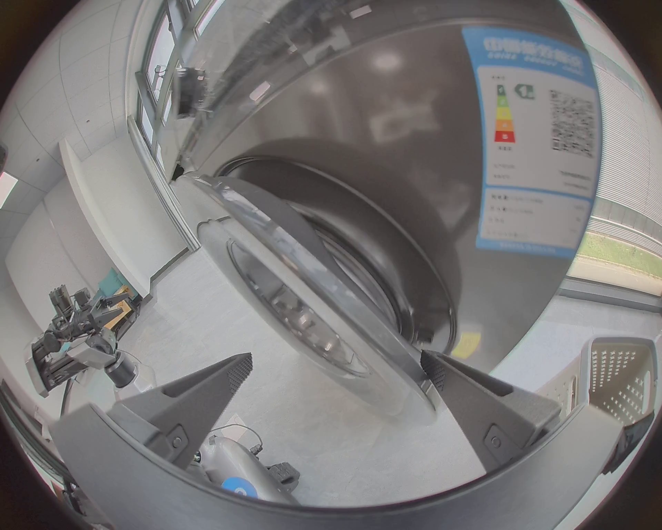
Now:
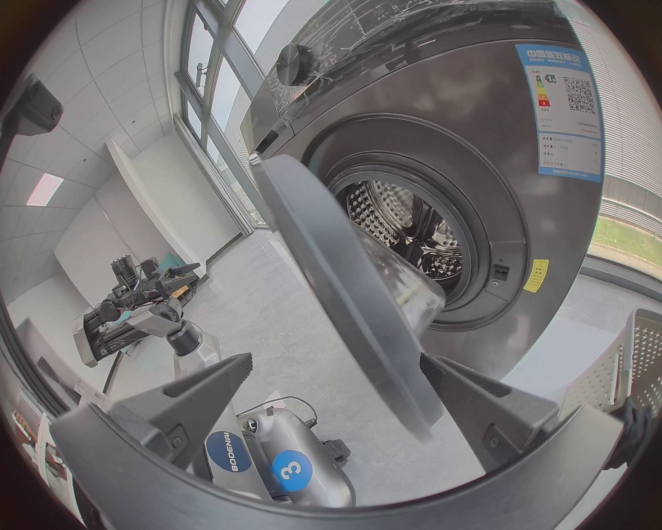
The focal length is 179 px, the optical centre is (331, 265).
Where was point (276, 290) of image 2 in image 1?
[219, 315]
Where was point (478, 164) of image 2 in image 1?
[387, 223]
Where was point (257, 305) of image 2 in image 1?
[200, 331]
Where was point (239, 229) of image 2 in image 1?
[185, 244]
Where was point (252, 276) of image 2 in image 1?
[196, 298]
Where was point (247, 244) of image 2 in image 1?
[193, 261]
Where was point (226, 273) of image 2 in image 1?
[171, 293]
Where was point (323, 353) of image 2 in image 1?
[266, 385]
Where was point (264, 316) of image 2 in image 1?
[207, 344]
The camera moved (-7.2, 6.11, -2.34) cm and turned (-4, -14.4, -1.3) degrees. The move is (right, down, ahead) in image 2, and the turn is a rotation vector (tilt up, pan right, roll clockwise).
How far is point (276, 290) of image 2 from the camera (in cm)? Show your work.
Same point in image 1: (219, 315)
Lens distortion: too large to triangulate
Estimated depth ≈ 132.4 cm
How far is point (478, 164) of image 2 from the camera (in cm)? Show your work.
Same point in image 1: (387, 223)
Lens distortion: too large to triangulate
Estimated depth ≈ 12.6 cm
